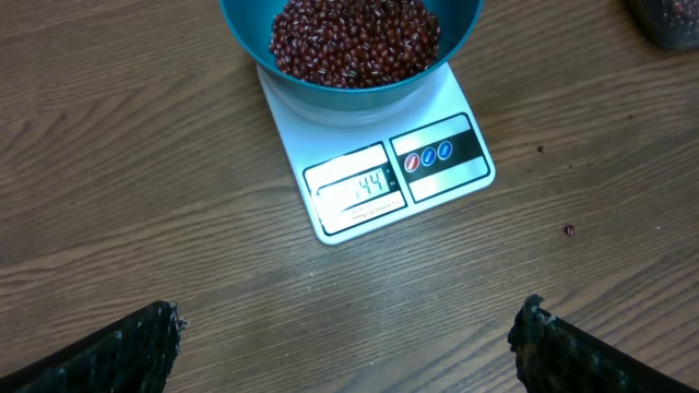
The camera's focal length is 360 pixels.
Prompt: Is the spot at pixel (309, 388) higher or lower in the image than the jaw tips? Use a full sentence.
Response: The spot at pixel (309, 388) is lower in the image.

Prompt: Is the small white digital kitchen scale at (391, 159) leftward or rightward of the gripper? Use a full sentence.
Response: From the hand's current position, the small white digital kitchen scale at (391, 159) is to the right.

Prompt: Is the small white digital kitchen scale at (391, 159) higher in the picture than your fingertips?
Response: Yes.

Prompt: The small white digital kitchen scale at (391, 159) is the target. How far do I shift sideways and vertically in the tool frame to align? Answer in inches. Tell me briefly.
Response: Move the gripper 1.3 inches right and 1.0 inches down.

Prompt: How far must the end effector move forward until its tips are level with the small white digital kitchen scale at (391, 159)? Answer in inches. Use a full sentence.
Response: The axial distance from the jaws to the small white digital kitchen scale at (391, 159) is 7.7 inches.

